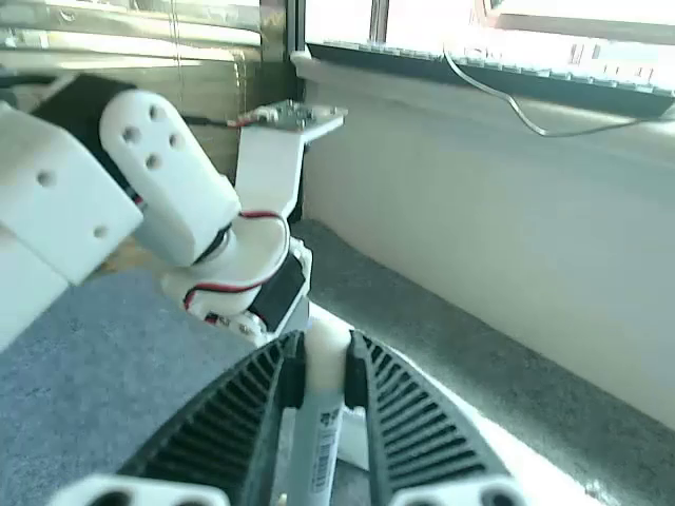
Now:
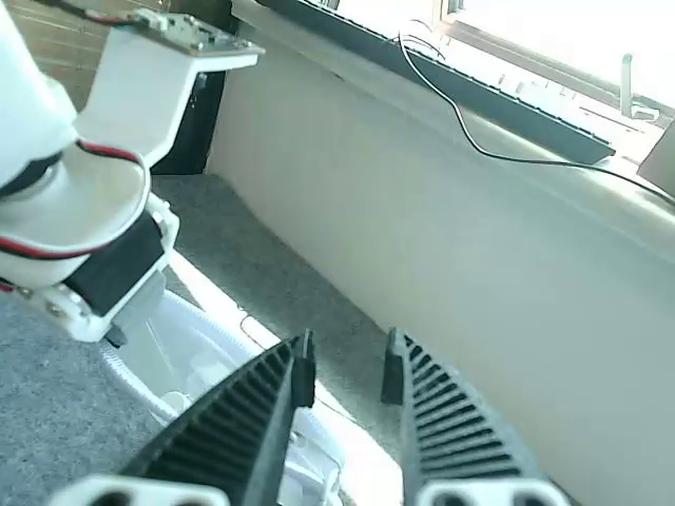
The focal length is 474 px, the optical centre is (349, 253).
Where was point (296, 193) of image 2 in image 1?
[385, 217]
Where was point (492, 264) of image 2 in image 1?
[587, 237]
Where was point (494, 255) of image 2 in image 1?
[587, 229]
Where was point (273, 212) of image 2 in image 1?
[369, 239]
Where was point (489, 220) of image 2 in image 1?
[573, 196]
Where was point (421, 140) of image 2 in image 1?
[488, 139]
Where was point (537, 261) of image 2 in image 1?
[632, 225]
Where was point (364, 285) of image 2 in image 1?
[467, 286]
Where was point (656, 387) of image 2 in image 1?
out of view
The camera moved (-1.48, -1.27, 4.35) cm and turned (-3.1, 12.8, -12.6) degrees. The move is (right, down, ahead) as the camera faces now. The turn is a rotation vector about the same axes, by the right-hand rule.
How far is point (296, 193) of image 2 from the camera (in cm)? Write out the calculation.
In image 1: (385, 217)
Lens distortion: small
Corrected for the turn = (385, 217) rotated by (3.1, -12.8, 12.6) degrees = (289, 188)
Shift in x = 289 - 296 = -7 px, too small to triangulate
Depth by eye ≈ 64.1 cm
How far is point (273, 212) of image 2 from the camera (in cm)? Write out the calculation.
In image 1: (369, 239)
Lens distortion: small
Corrected for the turn = (369, 239) rotated by (3.1, -12.8, 12.6) degrees = (268, 206)
Shift in y = 206 - 212 = -6 px, too small to triangulate
Depth by eye ≈ 67.9 cm
